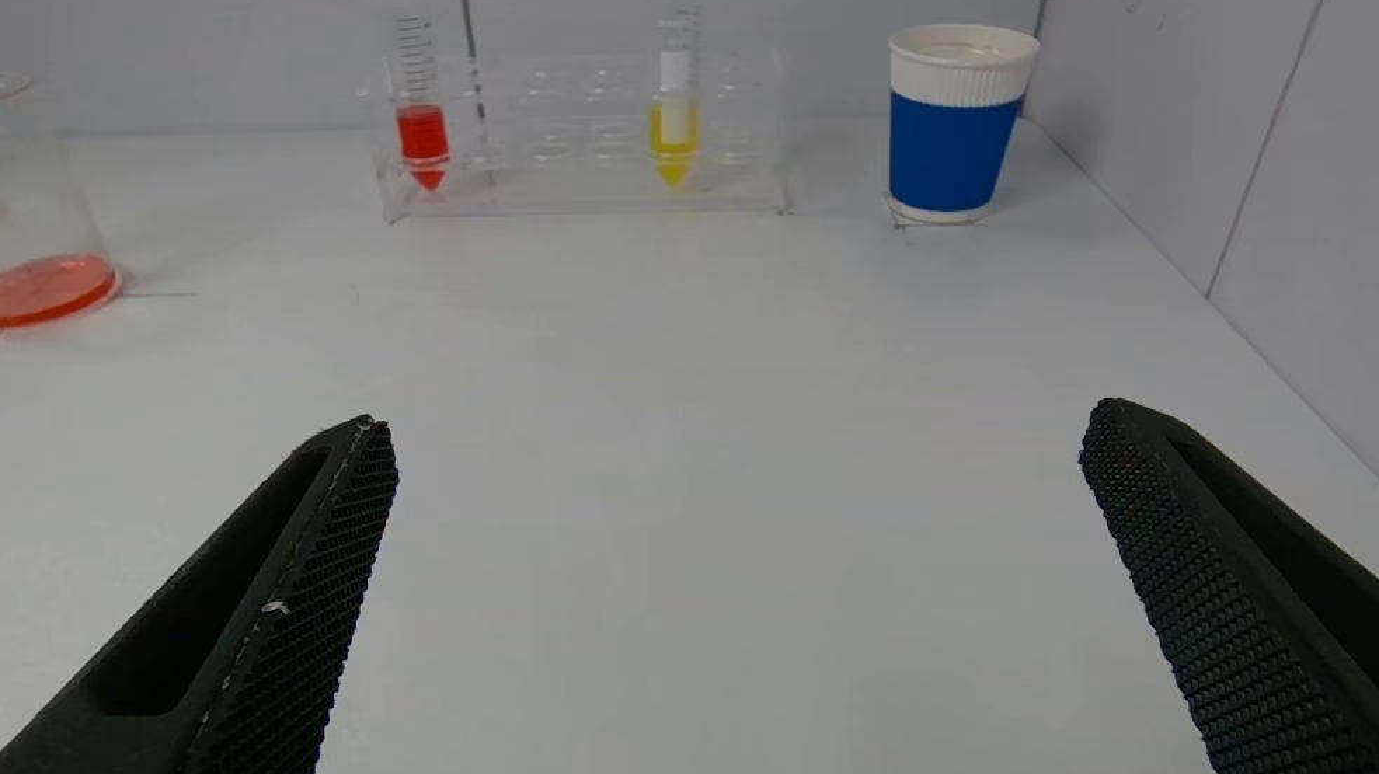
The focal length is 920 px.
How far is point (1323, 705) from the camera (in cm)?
7.8
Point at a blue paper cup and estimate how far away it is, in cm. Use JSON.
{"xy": [958, 60], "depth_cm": 45.4}
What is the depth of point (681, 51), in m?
0.496
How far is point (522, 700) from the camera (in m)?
0.265
